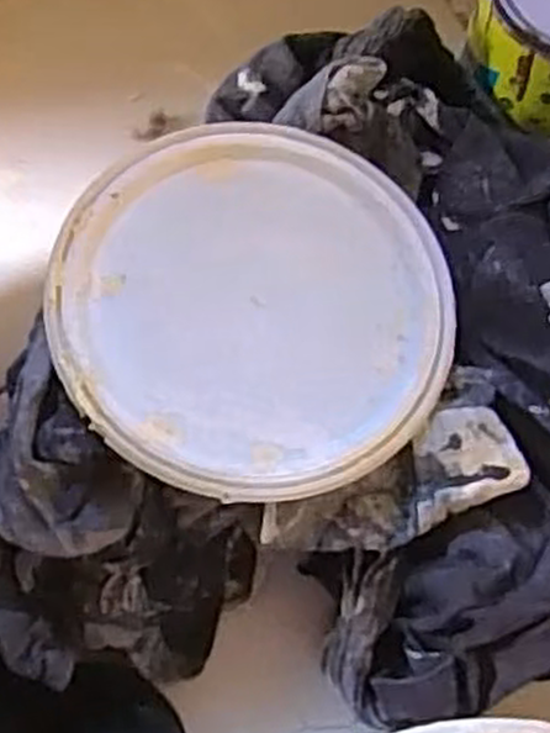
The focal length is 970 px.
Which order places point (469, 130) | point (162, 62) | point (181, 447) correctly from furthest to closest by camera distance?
point (162, 62)
point (469, 130)
point (181, 447)

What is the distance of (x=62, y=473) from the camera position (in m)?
0.414

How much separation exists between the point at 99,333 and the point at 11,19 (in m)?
0.326

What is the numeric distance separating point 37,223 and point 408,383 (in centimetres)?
27.4

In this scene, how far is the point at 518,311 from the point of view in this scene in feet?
1.459

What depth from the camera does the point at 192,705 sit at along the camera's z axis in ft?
1.564

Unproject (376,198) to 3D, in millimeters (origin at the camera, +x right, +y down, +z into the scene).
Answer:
(48, -79, 451)

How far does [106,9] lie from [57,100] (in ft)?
0.250

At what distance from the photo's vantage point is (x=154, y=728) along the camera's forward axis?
0.470 metres

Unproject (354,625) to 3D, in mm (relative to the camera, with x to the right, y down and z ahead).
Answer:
(36, 115, 448)

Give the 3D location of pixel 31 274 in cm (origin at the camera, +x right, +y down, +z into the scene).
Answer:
(-14.5, -5.5, 57.4)

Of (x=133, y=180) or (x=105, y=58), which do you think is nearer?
(x=133, y=180)

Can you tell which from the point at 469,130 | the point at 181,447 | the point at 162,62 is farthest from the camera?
the point at 162,62

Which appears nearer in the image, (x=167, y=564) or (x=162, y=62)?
(x=167, y=564)

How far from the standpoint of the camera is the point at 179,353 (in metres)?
0.419

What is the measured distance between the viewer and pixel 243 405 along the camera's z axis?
416 mm

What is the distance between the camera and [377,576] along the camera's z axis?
44.5 centimetres

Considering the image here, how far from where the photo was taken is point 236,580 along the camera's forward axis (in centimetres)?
50.2

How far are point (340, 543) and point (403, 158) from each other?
0.635 ft

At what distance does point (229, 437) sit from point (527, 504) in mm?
136

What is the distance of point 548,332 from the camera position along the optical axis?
43.6cm

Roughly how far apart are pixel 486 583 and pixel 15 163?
0.377m
